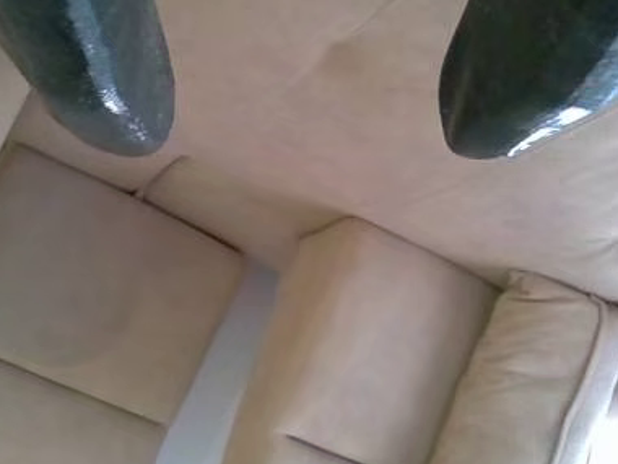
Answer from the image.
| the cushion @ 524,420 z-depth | 43.0 inches |
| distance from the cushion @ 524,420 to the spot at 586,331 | 6.7 inches |
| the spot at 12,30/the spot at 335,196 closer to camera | the spot at 12,30 |
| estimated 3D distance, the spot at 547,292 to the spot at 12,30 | 44.3 inches |
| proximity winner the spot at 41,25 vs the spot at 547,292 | the spot at 41,25 |
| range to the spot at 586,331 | 42.9 inches |
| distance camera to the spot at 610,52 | 2.7 inches |
